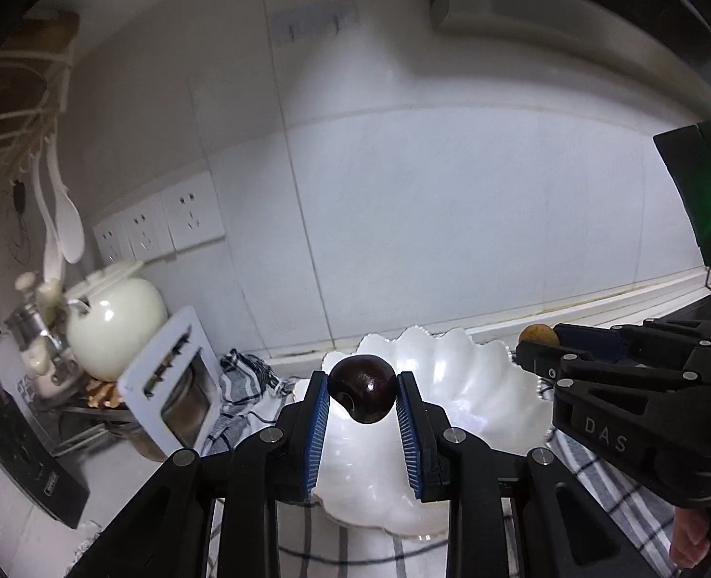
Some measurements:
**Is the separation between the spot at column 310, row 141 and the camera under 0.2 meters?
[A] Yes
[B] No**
B

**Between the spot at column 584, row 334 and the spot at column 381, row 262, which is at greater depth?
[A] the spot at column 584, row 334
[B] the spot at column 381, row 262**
B

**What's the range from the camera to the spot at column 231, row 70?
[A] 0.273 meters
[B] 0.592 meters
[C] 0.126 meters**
A

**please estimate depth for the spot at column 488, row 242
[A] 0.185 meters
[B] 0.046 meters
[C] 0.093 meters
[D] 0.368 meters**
D

